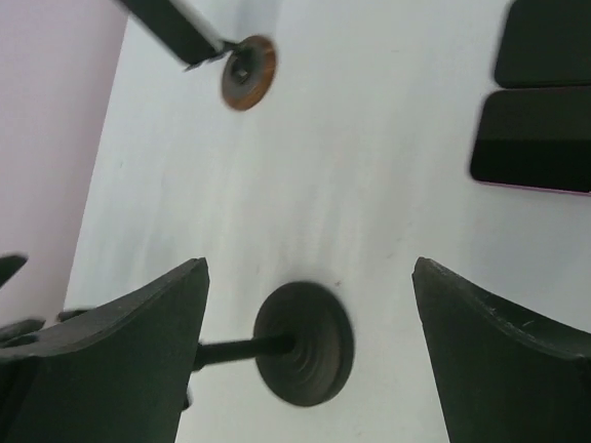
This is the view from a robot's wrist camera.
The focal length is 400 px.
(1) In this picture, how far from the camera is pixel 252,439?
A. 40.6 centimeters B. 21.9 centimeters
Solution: A
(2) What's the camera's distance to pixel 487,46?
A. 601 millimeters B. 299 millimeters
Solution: B
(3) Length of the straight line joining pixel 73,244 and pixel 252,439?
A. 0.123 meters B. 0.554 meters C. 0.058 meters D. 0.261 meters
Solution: B
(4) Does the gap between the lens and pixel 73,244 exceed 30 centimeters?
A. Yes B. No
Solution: A
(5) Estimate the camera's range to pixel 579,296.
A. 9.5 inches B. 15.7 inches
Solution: A
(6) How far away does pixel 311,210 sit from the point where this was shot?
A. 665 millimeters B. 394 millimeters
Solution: B
